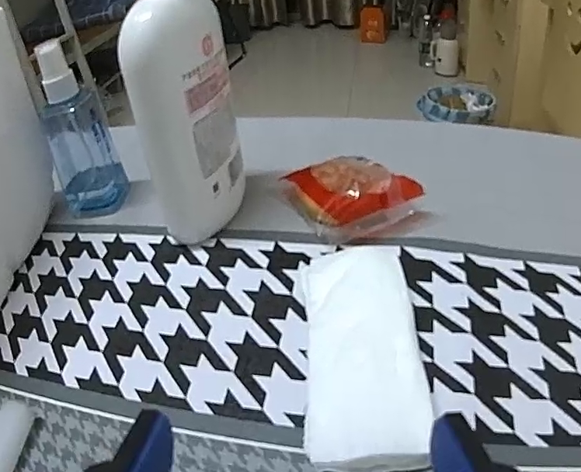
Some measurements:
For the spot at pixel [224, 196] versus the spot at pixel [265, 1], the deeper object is the spot at pixel [265, 1].
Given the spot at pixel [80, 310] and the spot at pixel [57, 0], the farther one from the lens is the spot at pixel [57, 0].
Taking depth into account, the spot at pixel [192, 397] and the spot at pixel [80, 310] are 4in apart.
